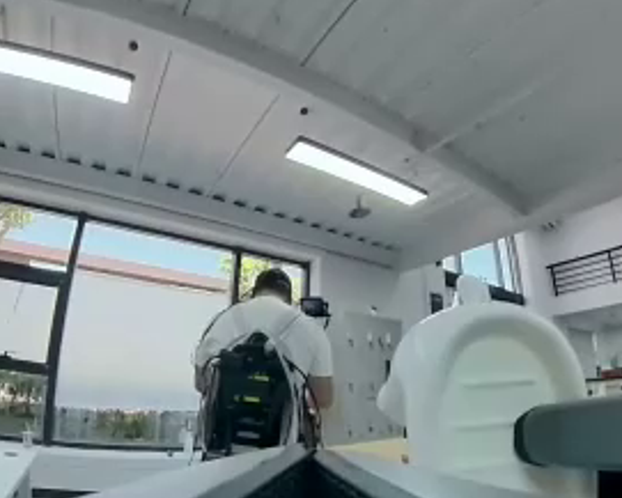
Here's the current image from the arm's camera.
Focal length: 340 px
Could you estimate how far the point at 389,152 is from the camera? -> 2.66 metres
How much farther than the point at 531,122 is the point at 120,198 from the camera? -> 0.71 metres
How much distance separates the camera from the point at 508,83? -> 1.92 metres
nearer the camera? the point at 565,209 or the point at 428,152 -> the point at 428,152
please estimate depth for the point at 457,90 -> 2.03 metres
